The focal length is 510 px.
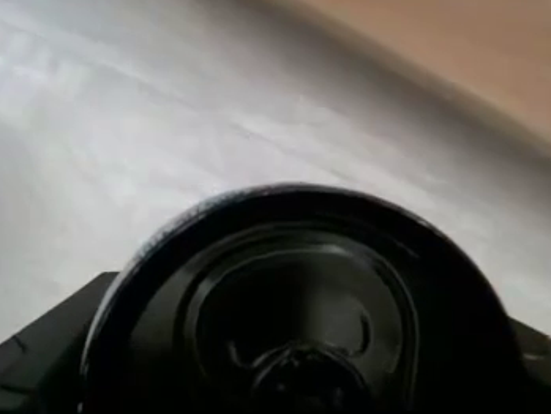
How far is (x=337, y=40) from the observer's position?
0.235 m

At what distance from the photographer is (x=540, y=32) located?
18.7 cm

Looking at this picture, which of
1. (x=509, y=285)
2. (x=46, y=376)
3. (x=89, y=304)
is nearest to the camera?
(x=46, y=376)

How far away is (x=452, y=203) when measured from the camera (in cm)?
22.7

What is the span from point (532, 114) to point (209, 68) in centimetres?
13.2

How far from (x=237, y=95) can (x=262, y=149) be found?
27mm

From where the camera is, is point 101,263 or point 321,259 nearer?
point 321,259

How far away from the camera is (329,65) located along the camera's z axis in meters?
0.234

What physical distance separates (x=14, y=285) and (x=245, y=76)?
143mm

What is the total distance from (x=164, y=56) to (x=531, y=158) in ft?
0.548

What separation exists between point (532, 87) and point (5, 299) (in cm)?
23.0

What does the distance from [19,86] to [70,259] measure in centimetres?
8.7

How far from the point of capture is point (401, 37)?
7.35 inches

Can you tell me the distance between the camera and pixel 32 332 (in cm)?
7.1

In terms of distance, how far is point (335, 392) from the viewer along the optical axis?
0.071 m

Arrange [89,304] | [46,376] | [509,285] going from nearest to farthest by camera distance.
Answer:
[46,376], [89,304], [509,285]

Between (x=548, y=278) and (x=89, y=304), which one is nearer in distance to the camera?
(x=89, y=304)

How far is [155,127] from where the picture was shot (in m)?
0.230

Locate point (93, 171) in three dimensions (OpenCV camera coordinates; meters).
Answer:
(-0.084, -0.016, 0.228)

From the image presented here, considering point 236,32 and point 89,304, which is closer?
point 89,304

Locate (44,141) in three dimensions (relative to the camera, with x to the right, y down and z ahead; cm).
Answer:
(-10.8, -3.1, 22.9)

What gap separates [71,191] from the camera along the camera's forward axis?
22.7 centimetres

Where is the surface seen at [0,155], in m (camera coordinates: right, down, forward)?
(-0.130, -0.024, 0.229)
